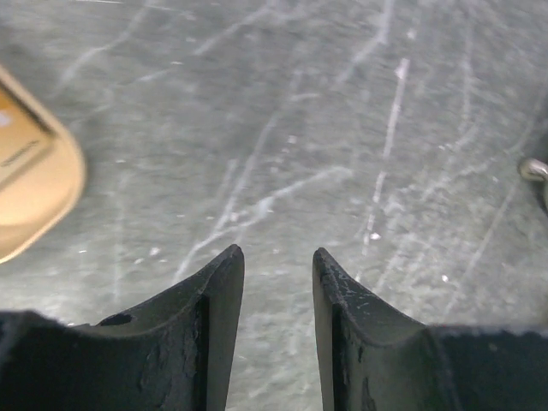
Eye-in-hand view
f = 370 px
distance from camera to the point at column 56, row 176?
25 cm
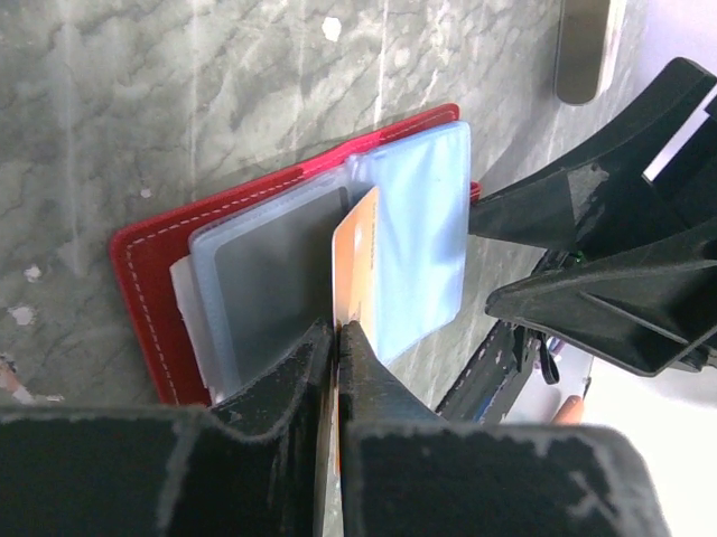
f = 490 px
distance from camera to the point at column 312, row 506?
8 cm
